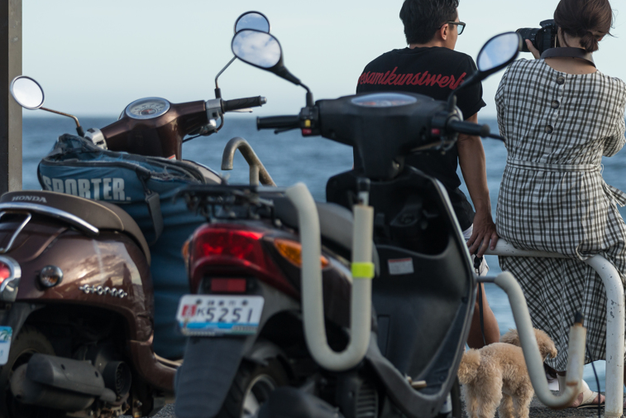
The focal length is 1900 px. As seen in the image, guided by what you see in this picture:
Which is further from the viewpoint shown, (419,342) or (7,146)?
(7,146)

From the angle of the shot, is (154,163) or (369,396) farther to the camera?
(154,163)

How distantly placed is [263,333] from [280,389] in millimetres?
541

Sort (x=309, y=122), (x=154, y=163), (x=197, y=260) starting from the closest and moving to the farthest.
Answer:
(x=197, y=260), (x=309, y=122), (x=154, y=163)

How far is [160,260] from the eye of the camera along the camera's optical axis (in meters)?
7.86

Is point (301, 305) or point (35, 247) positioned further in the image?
point (35, 247)

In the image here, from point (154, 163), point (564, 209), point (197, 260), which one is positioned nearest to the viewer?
point (197, 260)

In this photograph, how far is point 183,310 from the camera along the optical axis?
521cm

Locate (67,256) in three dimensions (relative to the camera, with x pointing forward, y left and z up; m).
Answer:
(6.70, 0.87, -0.17)

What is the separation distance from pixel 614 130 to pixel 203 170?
2552mm

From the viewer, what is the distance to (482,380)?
925cm

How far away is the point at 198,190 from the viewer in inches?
206

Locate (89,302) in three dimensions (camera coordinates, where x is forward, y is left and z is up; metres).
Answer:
(6.79, 0.80, -0.33)

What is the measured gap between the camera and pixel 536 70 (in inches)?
375

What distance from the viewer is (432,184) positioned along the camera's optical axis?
21.1ft

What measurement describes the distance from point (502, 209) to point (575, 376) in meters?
3.11

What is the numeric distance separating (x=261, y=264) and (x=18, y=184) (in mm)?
6357

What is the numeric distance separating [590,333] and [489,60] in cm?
422

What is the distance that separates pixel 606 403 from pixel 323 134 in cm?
379

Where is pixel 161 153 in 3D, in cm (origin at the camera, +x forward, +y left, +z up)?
(857, 68, 25)

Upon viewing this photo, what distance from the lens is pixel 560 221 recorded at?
9558 mm

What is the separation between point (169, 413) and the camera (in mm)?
10255

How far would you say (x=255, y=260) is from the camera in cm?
518
